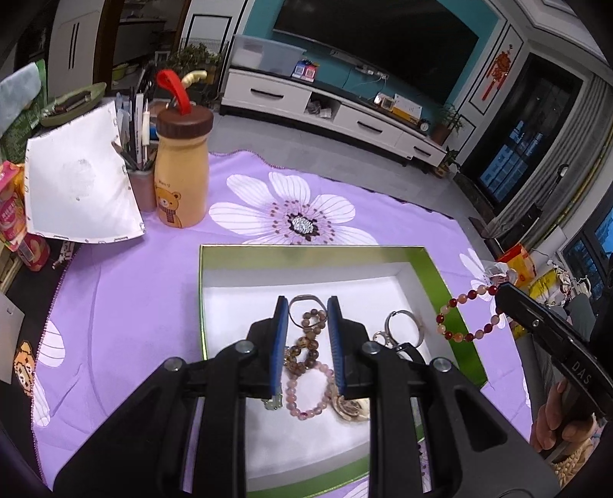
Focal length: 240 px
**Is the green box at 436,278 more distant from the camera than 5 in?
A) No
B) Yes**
B)

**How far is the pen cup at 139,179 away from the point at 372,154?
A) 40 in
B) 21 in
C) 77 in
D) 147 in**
C)

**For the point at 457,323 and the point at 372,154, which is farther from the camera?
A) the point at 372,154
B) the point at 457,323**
A)

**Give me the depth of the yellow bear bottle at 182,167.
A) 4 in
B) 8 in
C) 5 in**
B)

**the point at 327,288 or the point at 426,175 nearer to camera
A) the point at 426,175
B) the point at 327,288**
B)

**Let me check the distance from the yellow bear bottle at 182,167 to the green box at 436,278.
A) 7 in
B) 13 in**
B)

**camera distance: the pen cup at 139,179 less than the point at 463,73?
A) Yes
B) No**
A)

